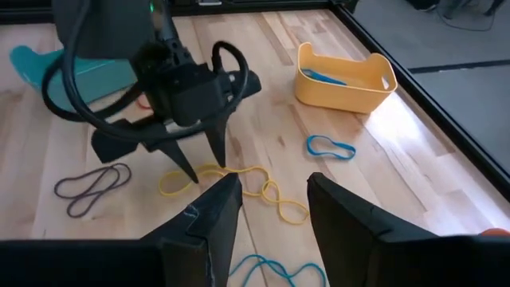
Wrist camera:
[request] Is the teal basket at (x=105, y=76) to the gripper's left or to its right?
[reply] Left, no doubt.
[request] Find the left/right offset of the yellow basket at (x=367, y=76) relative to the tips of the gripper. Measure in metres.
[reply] 0.192 metres right, more or less.
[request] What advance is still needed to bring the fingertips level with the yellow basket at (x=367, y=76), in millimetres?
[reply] Approx. 377 millimetres.
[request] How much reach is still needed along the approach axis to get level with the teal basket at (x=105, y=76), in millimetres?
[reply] 281 millimetres.
